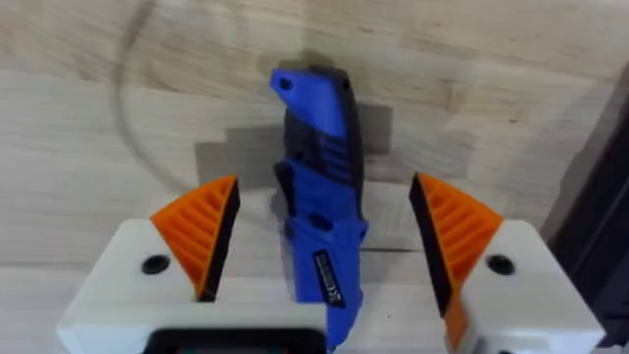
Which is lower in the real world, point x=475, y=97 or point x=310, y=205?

point x=475, y=97

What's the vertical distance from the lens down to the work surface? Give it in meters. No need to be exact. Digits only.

0.23

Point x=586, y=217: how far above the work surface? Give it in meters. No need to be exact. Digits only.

0.02

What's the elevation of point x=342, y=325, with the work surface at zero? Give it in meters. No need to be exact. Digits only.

0.04

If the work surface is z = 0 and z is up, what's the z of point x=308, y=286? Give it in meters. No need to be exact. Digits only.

0.04

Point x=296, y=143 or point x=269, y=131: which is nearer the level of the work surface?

point x=269, y=131

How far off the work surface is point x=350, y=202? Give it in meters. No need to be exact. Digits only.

0.04

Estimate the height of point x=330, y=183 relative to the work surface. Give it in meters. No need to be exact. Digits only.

0.04

